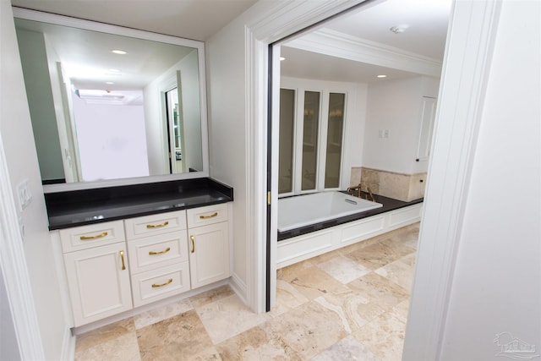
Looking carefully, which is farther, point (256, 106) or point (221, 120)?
point (221, 120)

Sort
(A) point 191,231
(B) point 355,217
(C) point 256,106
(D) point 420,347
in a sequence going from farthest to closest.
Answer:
(B) point 355,217, (A) point 191,231, (C) point 256,106, (D) point 420,347

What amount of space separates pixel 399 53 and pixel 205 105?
2.04m

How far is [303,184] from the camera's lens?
12.9ft

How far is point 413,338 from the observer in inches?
36.4

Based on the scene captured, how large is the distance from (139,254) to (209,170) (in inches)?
37.8

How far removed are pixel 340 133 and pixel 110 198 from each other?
10.2ft

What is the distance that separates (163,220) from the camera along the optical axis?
193 centimetres

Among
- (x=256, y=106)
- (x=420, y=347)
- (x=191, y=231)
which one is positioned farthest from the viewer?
(x=191, y=231)

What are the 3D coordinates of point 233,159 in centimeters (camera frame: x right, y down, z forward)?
(-29, -17, 207)

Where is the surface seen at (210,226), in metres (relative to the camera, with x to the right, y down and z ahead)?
(-0.49, 0.38, 2.15)

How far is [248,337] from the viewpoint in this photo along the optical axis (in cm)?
183

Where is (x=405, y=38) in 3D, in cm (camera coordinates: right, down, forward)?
(117, -123, 230)

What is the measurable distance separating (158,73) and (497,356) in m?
2.63

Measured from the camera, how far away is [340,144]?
4016 mm

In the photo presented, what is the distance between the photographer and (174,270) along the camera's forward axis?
6.79 ft

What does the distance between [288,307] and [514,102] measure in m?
1.97

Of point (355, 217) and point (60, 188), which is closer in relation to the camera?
point (60, 188)

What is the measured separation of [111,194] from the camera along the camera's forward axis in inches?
83.7

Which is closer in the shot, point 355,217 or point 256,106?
point 256,106

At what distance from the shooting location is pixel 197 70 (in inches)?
92.0

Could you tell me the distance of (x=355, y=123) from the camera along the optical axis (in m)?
4.00

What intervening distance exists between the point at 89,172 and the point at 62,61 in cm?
81
